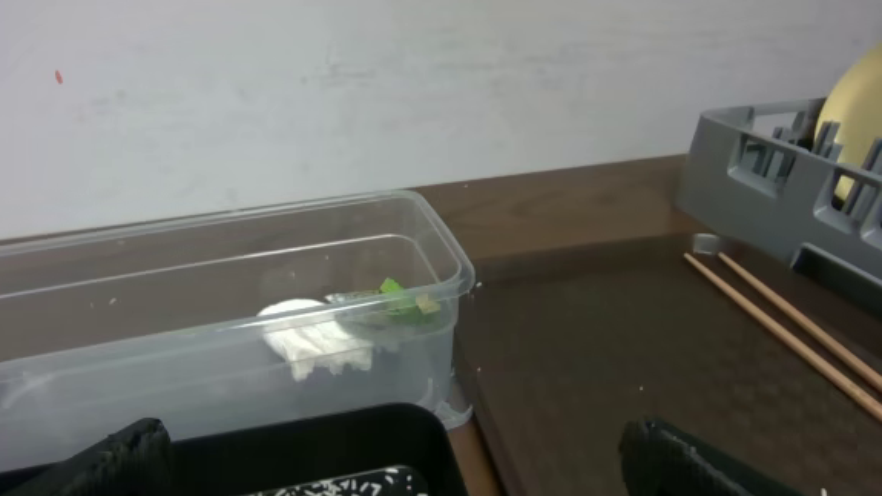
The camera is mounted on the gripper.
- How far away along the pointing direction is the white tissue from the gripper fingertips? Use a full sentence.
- The forward offset of the white tissue from the gripper's fingertips along the gripper's axis is 14.5cm.
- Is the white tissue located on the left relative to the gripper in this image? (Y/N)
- Y.
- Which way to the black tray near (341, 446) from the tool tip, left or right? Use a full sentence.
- Horizontally, the black tray near (341, 446) is offset from the gripper to the left.
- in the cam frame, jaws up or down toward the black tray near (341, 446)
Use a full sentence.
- In this camera frame, the fingers aim at the black tray near (341, 446) once they move down.
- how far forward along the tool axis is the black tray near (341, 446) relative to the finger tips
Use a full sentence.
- In the gripper's forward direction, the gap from the tips to the black tray near (341, 446) measures 12.8cm.
